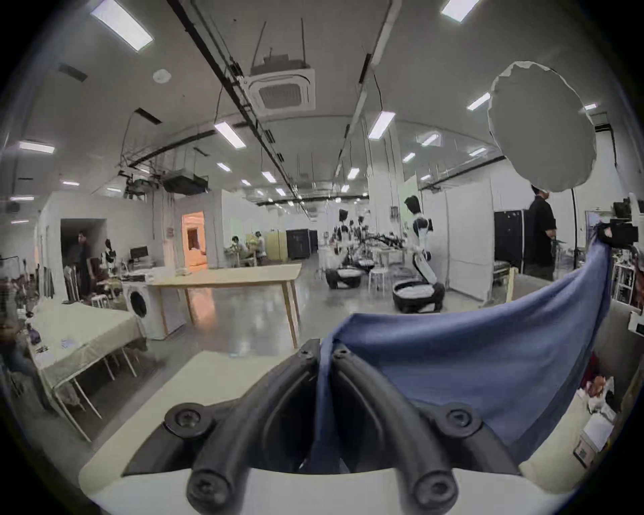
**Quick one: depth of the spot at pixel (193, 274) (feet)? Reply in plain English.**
Estimated at 6.6ft.

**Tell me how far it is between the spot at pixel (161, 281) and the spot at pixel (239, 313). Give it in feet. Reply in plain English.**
Around 4.5ft, point to point.

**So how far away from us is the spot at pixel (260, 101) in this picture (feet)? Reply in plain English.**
About 7.1ft from the camera.

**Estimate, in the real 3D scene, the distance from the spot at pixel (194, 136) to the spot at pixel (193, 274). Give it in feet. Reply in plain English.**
Looks like 11.7ft.

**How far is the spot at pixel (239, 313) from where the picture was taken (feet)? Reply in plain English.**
9.0ft.

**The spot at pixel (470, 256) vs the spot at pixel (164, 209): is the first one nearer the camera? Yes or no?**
yes

